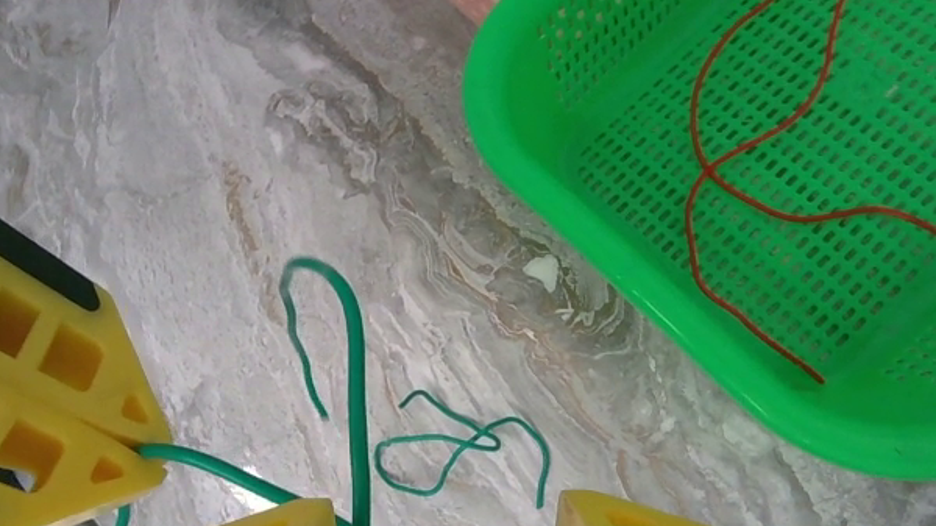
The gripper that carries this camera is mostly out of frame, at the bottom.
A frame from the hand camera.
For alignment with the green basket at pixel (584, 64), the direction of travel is right.
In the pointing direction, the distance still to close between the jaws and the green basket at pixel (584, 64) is 28.1 cm.
